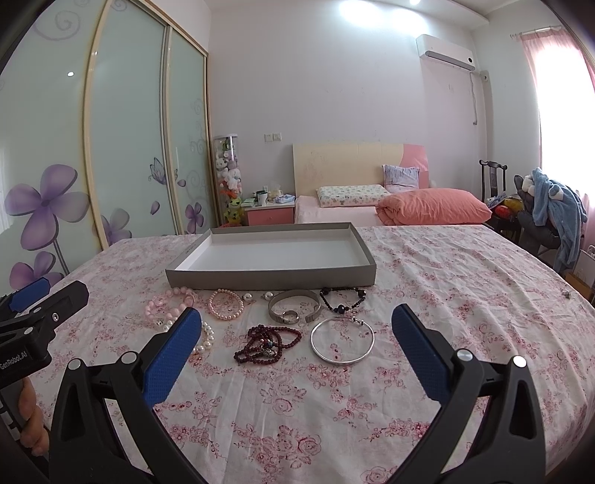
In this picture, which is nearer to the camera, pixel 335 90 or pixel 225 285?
pixel 225 285

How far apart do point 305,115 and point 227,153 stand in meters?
0.894

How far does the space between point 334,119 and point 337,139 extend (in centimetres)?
22.1

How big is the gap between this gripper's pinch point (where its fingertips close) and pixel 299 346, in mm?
124

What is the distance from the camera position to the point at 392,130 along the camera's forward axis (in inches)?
85.03

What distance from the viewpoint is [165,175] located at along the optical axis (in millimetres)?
1469

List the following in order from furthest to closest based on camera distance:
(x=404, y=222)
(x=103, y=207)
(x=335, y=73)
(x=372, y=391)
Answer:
(x=335, y=73) > (x=404, y=222) > (x=103, y=207) > (x=372, y=391)

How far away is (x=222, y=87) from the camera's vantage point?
2.007 m

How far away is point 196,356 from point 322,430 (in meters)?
0.153

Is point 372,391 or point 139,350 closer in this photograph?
point 372,391

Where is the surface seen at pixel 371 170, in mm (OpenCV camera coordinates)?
(783, -747, 2251)

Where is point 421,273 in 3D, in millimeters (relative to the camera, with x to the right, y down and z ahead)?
(209, 52, 344)

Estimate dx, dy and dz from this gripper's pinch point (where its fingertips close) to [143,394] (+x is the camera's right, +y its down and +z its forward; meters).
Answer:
(-0.050, 0.013, -0.081)

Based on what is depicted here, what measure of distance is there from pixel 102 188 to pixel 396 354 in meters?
1.338

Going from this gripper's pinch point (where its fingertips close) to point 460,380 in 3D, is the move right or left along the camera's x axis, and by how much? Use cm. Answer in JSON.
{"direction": "right", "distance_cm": 4.9}

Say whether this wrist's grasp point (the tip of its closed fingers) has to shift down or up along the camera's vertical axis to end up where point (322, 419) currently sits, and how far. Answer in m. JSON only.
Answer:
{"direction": "down", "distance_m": 0.107}

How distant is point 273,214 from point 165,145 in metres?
1.163

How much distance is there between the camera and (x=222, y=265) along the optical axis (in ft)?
1.363

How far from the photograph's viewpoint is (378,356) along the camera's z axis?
203 mm

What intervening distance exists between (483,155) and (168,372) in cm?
353.4

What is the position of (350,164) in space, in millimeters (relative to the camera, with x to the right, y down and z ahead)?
(555, -805, 2243)

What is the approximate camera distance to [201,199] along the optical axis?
207.5cm

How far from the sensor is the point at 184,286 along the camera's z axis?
1.108 ft

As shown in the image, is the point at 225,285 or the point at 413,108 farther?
the point at 413,108

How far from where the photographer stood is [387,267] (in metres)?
0.370

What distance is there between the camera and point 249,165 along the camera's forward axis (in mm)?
2333

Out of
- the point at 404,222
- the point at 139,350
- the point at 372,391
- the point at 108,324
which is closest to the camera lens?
the point at 372,391
